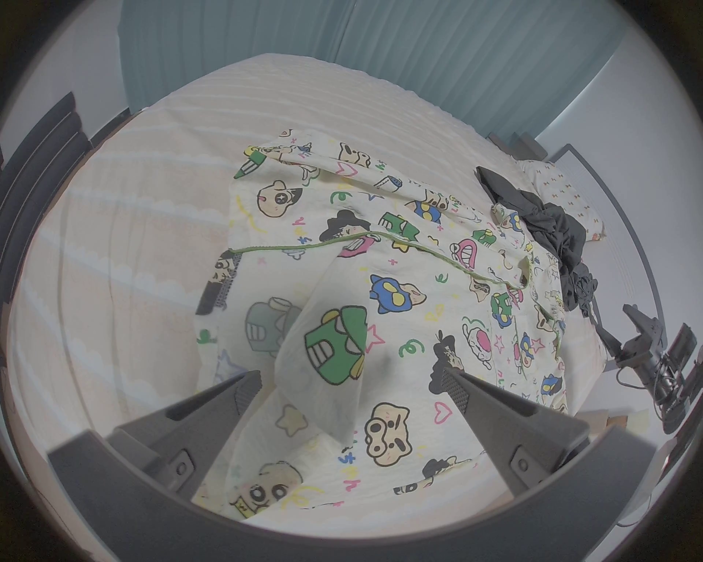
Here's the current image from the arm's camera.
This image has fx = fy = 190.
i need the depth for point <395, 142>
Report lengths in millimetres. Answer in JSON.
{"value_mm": 317}
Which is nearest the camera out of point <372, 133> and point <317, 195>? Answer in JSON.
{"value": "point <317, 195>"}
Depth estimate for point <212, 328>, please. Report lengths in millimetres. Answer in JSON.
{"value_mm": 112}
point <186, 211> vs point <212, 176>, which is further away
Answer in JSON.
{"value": "point <212, 176>"}
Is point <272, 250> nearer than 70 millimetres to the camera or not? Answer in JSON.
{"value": false}
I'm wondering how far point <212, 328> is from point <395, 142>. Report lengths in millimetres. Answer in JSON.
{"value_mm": 412}
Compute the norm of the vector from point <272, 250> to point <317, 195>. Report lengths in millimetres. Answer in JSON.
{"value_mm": 68}
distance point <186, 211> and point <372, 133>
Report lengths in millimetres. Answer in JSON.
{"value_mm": 333}
